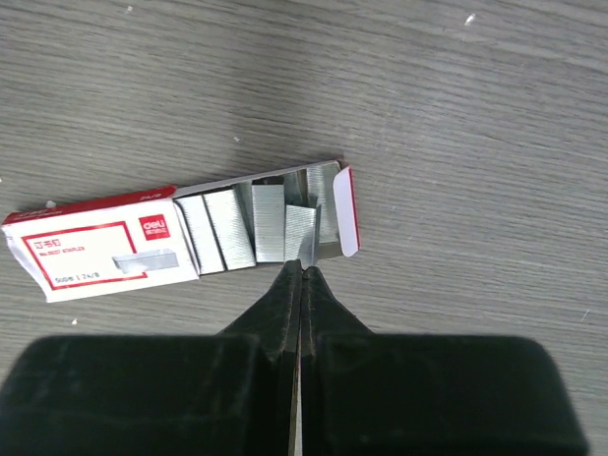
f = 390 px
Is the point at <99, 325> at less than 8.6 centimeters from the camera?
no
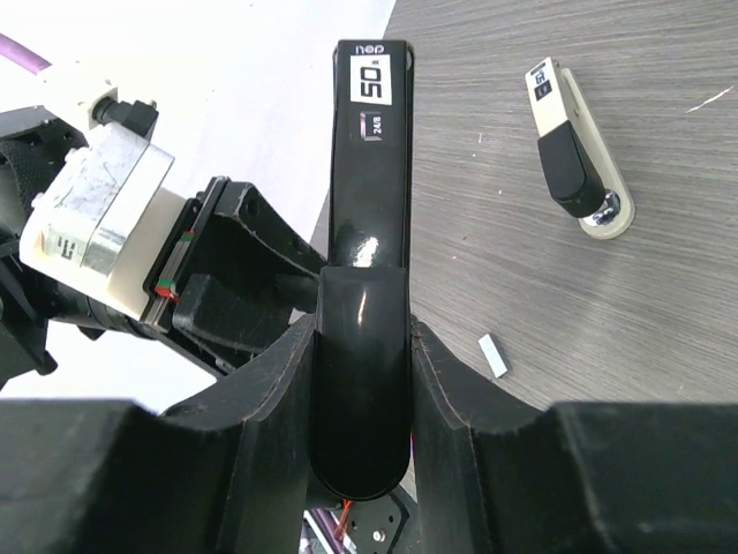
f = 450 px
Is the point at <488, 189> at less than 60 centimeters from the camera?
yes
